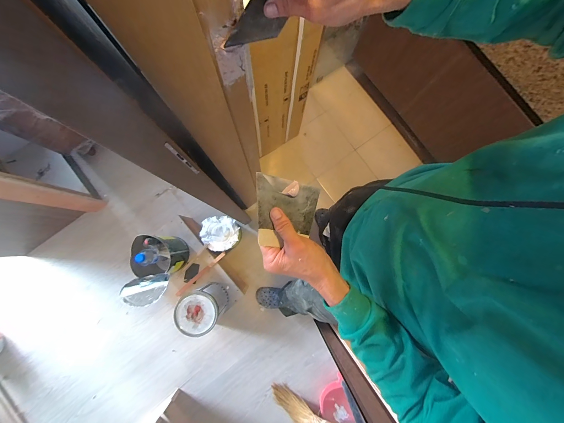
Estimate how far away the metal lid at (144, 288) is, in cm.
84.0
